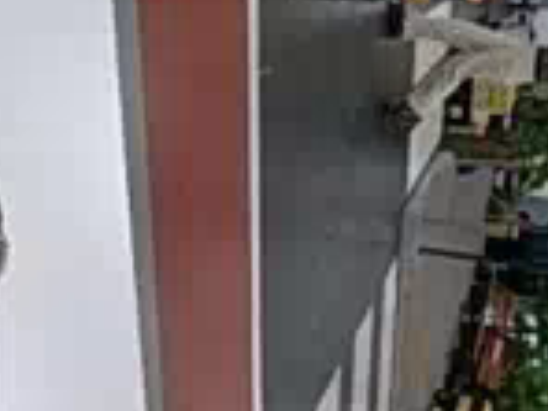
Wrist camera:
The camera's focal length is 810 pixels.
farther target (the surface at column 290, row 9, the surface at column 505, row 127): surface at column 505, row 127
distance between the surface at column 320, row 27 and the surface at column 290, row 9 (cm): 46
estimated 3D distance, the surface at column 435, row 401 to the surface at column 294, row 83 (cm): 732
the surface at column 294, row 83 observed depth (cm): 368
